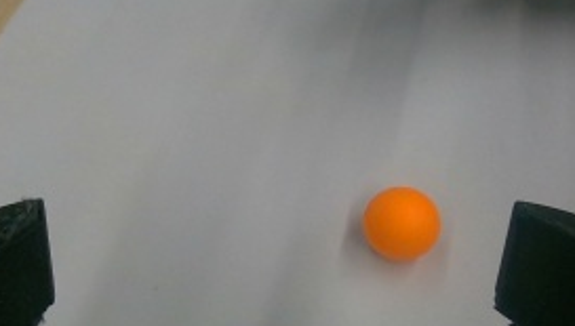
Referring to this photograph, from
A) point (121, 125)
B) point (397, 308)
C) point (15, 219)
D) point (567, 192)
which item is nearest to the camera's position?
point (15, 219)

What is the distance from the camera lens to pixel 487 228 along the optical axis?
278mm

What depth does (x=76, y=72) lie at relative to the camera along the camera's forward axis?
0.373 metres

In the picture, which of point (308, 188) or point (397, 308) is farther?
point (308, 188)

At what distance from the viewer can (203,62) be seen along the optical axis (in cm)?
36.8

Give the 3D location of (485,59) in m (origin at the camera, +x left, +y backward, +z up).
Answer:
(-0.138, -0.344, 0.072)

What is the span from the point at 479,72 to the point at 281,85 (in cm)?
13.8

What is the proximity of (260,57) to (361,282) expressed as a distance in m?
0.192

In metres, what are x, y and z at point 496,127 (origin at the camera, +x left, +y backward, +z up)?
(-0.133, -0.314, 0.023)

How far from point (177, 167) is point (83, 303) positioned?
109mm

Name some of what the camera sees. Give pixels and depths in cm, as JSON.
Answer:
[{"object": "ball", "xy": [401, 223], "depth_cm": 24.7}]

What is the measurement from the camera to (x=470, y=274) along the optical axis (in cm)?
26.4

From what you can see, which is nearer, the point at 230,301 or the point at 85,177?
the point at 230,301

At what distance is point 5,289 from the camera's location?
6.4cm

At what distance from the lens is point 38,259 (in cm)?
7.3

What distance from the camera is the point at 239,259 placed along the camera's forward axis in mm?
276

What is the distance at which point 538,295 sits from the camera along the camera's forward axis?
0.085m

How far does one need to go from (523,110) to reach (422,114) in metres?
0.063
